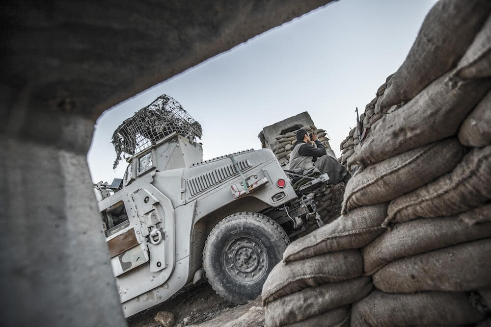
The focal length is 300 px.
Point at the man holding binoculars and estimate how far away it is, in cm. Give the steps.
Location: (315, 158)
Endpoints: (294, 143), (347, 181)
Span in pixels = sqrt((347 - 294)**2 + (181 - 143)**2) = 65 px
Actual span ~ 82.9 cm
Depth = focal length * actual span / span in pixels = 300 * 82.9 / 65 = 382.6 cm
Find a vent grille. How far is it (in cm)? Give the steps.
Location: (214, 177)
Endpoints: (187, 188), (250, 162)
Span in pixels = sqrt((250 - 187)**2 + (188 - 162)**2) = 68 px
Actual span ~ 69.2 cm
Depth = focal length * actual span / span in pixels = 300 * 69.2 / 68 = 305.3 cm
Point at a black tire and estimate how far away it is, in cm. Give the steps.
Location: (243, 254)
Endpoints: (219, 294), (264, 216)
Span in pixels = sqrt((264 - 219)**2 + (294 - 216)**2) = 90 px
Actual span ~ 81.5 cm
Depth = focal length * actual span / span in pixels = 300 * 81.5 / 90 = 271.7 cm
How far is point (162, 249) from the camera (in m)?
2.907
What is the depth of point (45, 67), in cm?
96.4
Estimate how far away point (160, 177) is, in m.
3.215
